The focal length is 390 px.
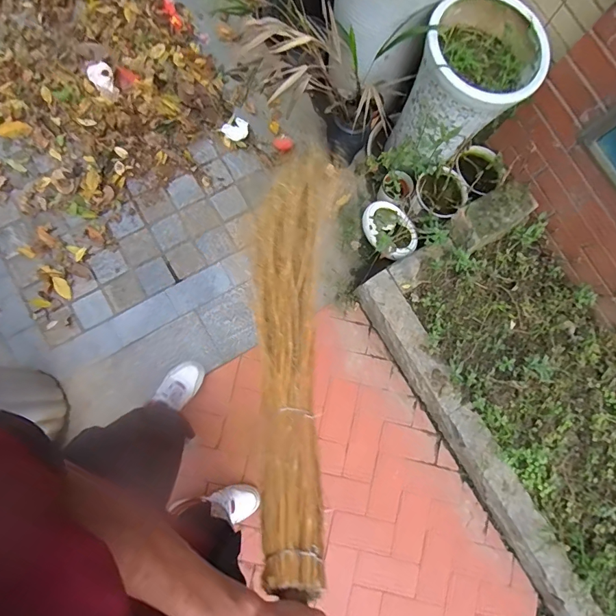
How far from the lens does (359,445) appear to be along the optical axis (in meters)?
1.254

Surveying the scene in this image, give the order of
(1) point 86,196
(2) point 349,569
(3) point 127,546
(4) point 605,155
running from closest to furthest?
(3) point 127,546 < (4) point 605,155 < (2) point 349,569 < (1) point 86,196

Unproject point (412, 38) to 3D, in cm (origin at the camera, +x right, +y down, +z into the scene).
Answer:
(27.9, -72.1, 106.9)

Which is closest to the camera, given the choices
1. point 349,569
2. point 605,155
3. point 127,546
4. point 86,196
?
point 127,546

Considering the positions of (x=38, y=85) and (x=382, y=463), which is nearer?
(x=382, y=463)

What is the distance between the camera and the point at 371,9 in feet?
3.344

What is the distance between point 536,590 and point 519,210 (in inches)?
45.45

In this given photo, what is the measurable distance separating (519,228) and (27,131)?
5.455 feet

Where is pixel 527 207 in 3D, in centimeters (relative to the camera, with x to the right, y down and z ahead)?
(65.4, -29.7, 118.7)

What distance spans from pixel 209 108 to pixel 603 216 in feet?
4.171

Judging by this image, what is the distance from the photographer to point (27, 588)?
0.215m

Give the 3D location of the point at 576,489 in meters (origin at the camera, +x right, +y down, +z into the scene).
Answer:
(0.768, 0.521, 1.131)

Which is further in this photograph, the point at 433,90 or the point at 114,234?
the point at 114,234

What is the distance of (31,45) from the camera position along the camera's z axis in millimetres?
1395

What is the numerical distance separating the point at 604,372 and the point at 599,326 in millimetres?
141

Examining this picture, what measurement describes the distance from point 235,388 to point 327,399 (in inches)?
11.90

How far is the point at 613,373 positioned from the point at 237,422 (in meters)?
1.165

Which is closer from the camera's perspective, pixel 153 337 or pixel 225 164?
pixel 153 337

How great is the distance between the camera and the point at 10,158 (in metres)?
1.330

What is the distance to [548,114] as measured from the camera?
1061 mm

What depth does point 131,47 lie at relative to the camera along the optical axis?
1390 millimetres

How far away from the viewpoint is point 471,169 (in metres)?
1.237

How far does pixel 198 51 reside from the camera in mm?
1440
